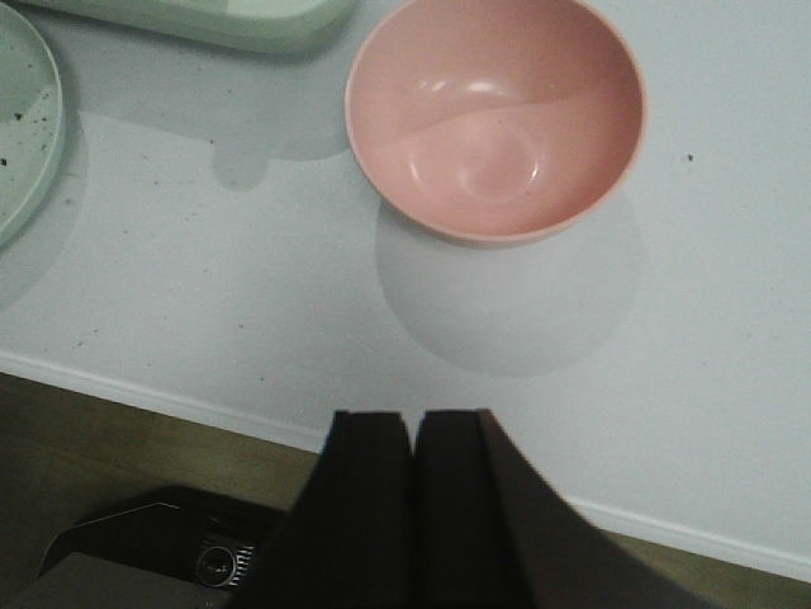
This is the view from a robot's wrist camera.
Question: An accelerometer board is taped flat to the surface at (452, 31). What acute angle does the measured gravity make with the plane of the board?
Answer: 24°.

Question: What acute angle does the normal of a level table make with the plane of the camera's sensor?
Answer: 74°.

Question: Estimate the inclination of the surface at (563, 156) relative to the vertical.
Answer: 82°.

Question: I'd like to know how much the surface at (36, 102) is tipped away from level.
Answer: 2°.

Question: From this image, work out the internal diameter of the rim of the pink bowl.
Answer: 12.8 centimeters.

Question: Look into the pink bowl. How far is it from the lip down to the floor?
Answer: 4.7 centimeters.

